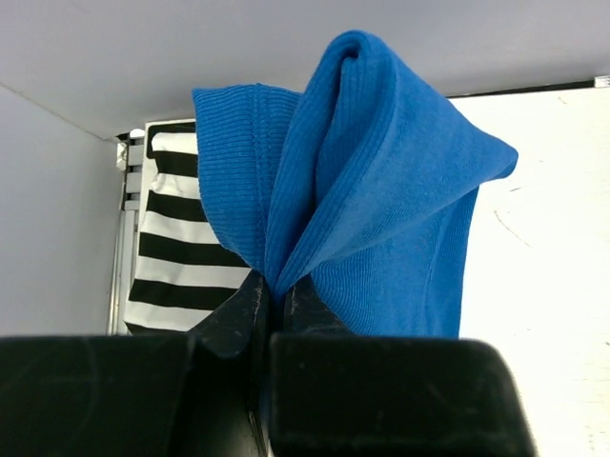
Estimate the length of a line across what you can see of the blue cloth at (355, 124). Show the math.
Real size ≈ 7.1 cm
Edges: (304, 275), (383, 43)
Size in pixels = √((383 − 304)² + (275 − 43)²) = 245 px
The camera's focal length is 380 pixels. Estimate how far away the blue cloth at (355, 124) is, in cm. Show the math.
Distance from the camera = focal length × real size ÷ size in pixels = 380 × 7.1 ÷ 245 = 11.0 cm
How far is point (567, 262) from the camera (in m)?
0.282
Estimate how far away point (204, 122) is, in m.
0.121
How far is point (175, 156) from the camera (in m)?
0.348
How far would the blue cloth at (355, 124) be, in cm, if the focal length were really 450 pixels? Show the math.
Distance from the camera = focal length × real size ÷ size in pixels = 450 × 7.1 ÷ 245 = 13.0 cm
